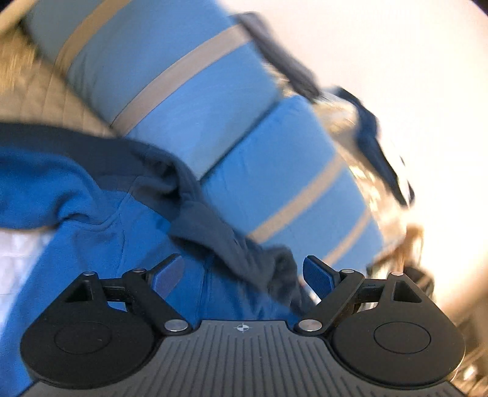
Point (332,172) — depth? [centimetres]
From where the picture was taken, point (332,172) is about 54.5 centimetres away.
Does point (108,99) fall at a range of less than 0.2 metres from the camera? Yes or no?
No.
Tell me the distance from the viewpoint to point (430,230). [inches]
Seen from the camera, point (430,230) lies at a depth of 40.5 inches.
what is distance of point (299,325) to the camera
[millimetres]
The estimated depth of point (299,325) from the camera is 62 millimetres.
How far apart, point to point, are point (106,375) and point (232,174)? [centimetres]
The distance from point (106,375) to point (232,174) is 49.0 centimetres.
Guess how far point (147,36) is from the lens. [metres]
The camera sees point (147,36) at a depth of 0.313 metres.
